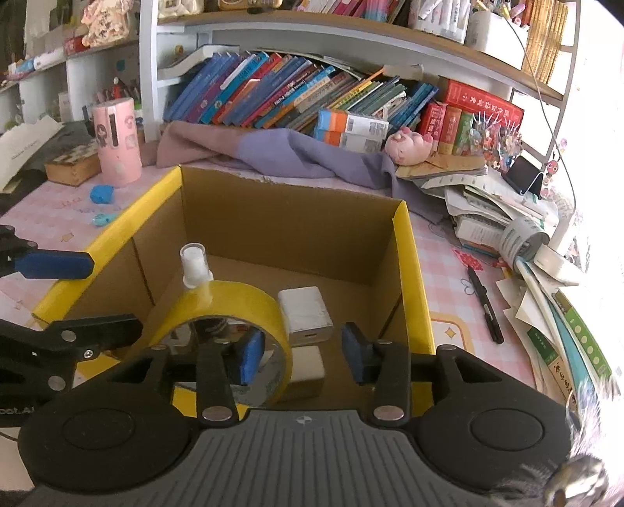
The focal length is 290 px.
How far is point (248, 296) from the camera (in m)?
0.163
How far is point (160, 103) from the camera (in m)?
0.596
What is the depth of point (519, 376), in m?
0.250
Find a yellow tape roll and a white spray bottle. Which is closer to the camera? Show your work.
Yellow tape roll: at (234, 312), depth ≈ 14.4 cm
White spray bottle: at (194, 262), depth ≈ 17.7 cm
Depths: 14.4 < 17.7
Closer to the camera: yellow tape roll
